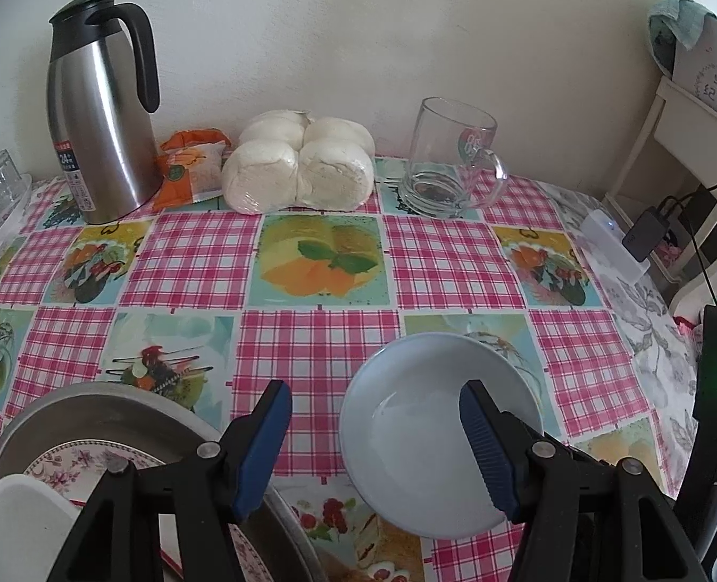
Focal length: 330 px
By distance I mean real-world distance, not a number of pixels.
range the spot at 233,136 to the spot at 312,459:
43.1 centimetres
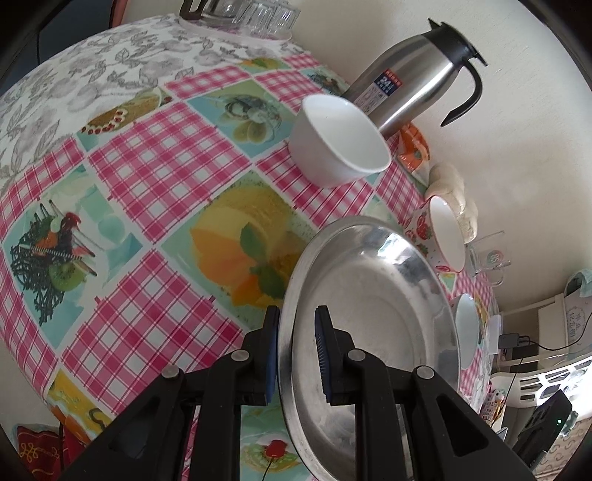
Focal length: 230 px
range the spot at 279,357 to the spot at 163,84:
31.4 centimetres
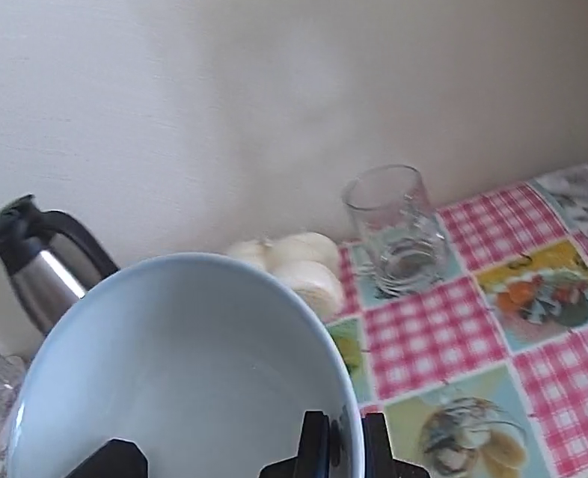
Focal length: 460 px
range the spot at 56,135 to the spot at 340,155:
38.1 centimetres
